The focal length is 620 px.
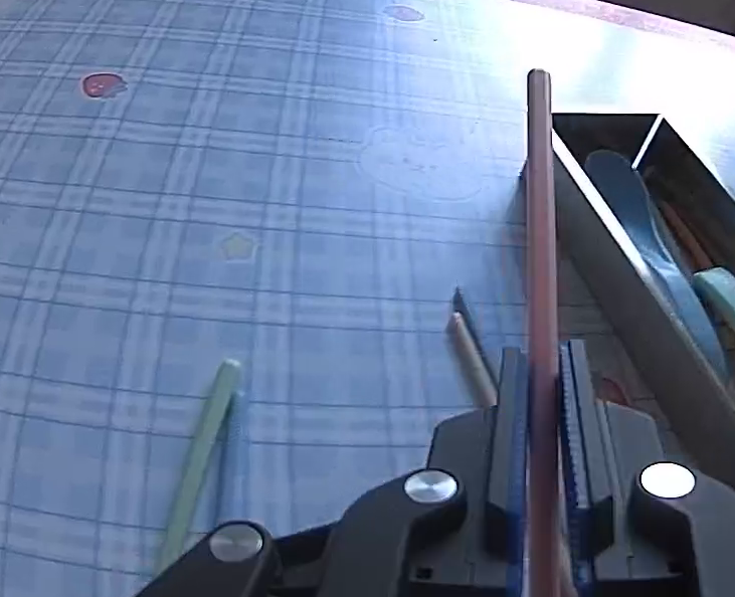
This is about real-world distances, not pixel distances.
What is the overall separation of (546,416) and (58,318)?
7.81 inches

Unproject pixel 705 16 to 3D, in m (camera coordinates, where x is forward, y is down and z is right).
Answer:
(1.215, -0.680, 0.791)

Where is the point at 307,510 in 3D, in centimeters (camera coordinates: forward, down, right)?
(20.1, 7.1, -2.3)

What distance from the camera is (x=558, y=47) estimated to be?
0.426m

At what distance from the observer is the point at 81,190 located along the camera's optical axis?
272 millimetres

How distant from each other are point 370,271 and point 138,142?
14.1 cm

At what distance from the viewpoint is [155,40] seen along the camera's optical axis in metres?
0.355

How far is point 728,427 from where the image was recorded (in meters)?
0.195

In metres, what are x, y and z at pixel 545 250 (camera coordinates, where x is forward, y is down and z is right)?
(0.139, -0.011, 0.041)

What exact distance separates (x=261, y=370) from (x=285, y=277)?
45 mm

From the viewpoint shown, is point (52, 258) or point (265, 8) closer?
point (52, 258)

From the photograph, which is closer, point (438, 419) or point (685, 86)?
point (438, 419)

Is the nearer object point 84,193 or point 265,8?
point 84,193

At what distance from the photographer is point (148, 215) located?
0.269 metres

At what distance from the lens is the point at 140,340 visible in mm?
231

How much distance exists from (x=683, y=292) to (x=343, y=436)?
0.165 metres

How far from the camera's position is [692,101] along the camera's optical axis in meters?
0.413

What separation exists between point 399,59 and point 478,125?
77 mm

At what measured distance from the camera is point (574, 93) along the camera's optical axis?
0.388 metres

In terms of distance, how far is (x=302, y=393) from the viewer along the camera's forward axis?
0.750 ft

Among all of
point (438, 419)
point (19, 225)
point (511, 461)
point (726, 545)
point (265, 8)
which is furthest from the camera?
point (265, 8)

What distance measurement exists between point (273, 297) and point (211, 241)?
4.0cm

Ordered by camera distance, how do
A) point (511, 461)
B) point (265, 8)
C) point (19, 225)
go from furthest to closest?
point (265, 8) → point (19, 225) → point (511, 461)
